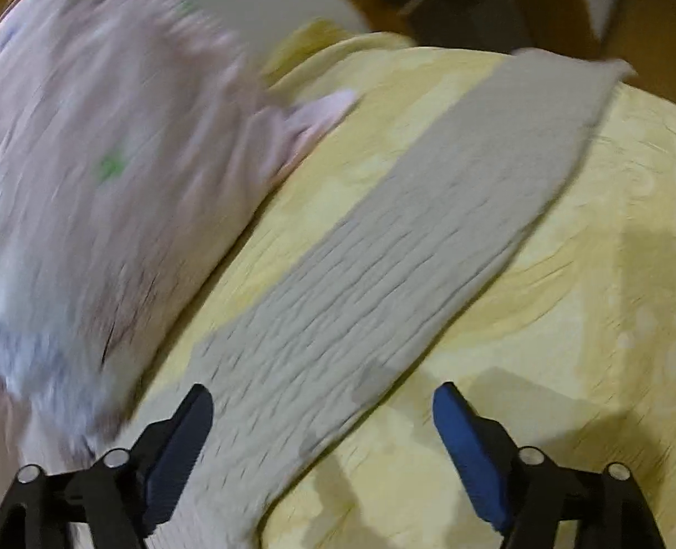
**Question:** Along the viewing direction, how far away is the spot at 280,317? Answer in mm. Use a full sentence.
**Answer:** The spot at 280,317 appears at a camera distance of 218mm.

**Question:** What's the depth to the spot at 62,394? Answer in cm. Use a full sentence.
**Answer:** The camera sees the spot at 62,394 at a depth of 24.2cm.

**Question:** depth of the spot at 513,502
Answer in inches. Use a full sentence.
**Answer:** In this image, the depth of the spot at 513,502 is roughly 2.3in.

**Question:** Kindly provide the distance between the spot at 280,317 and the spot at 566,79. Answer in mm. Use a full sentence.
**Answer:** The straight-line distance between the spot at 280,317 and the spot at 566,79 is 250mm.

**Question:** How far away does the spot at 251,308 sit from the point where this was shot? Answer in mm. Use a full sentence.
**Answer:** In this image, the depth of the spot at 251,308 is roughly 241mm.

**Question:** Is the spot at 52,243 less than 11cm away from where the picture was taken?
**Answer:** no

